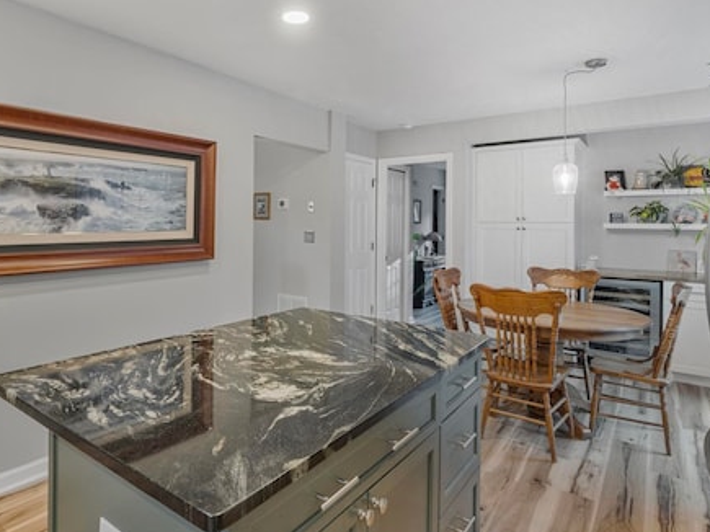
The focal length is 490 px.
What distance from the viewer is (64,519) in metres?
1.21

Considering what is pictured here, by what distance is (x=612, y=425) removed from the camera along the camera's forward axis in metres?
3.54

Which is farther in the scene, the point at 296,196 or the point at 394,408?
the point at 296,196

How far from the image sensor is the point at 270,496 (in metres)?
0.89

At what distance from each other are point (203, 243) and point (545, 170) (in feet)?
10.9

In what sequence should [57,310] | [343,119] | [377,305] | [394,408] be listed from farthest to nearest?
[377,305], [343,119], [57,310], [394,408]

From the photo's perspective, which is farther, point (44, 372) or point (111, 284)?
point (111, 284)

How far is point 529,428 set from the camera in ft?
11.3

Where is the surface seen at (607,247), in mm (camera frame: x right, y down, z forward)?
(2528, -195, 5114)

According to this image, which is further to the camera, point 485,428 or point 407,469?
point 485,428

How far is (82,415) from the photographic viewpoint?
3.76 ft

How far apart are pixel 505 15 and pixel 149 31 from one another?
6.56ft

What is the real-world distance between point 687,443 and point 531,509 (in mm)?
1473

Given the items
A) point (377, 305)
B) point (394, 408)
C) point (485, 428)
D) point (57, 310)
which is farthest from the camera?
point (377, 305)

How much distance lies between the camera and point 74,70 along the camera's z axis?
2.58m

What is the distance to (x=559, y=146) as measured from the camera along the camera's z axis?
4742 millimetres

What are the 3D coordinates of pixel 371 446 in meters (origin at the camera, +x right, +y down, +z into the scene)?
(0.04, 0.45, 1.24)

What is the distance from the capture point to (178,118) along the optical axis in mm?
3189

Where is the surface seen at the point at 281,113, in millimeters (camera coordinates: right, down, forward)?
(-647, -1327, 4143)

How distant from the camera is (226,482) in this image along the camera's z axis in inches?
34.9

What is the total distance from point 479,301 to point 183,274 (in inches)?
77.4

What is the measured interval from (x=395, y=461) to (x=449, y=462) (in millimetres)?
443

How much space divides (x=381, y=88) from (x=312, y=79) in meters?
0.61
